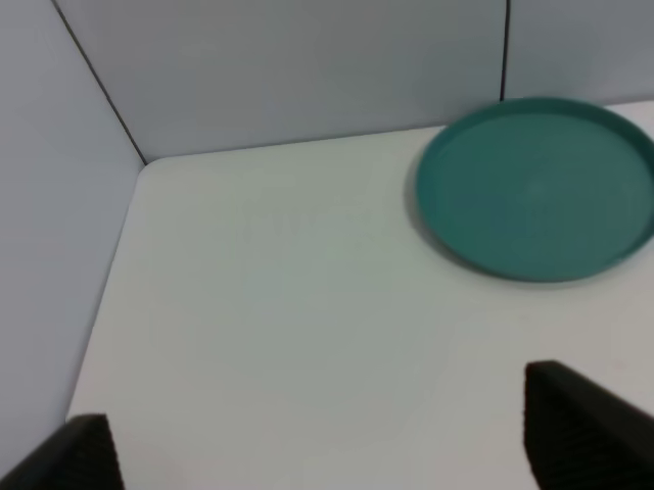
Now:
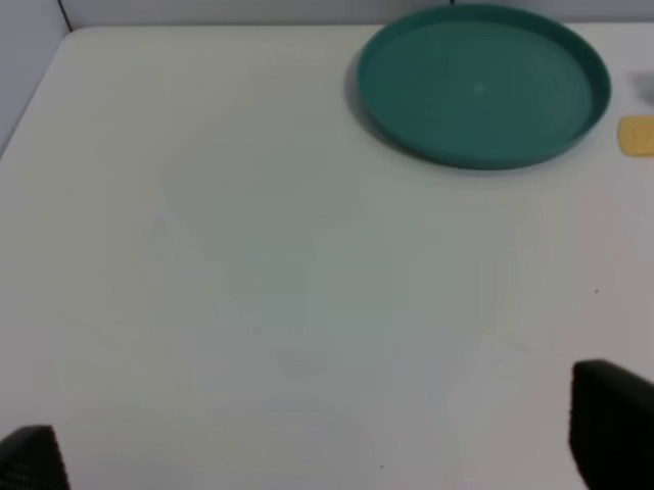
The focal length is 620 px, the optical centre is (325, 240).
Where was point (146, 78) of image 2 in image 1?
[218, 208]
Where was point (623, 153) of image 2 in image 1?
out of view
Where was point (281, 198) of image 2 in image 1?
[353, 333]
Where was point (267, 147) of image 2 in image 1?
[335, 276]
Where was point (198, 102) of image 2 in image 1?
[267, 231]
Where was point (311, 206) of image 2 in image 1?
[382, 340]
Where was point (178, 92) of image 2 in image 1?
[248, 221]
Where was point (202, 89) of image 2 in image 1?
[270, 216]
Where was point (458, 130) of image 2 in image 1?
[520, 244]
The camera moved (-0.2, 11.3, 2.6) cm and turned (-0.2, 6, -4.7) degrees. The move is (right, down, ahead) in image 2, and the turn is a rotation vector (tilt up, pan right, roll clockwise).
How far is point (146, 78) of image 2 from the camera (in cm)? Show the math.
Same point in image 1: (218, 208)
Lens distortion: small
Without the rotation = (218, 208) rotated by (0.2, -6, 4.7) degrees = (153, 193)
Disparity in y = 193 - 78 = 115 px
Pixels from centre = 193 - 240 = -47 px
Depth = (focal length * move down - pixels from centre * move ahead) / disparity = (620 * 11.3 - (-47) * 2.6) / 115 = (7006 - (-122.2)) / 115 = 7128.2 / 115 = 62.0 cm
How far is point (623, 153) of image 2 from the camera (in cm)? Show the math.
Same point in image 1: out of view, so can't triangulate
Depth: about 54.3 cm
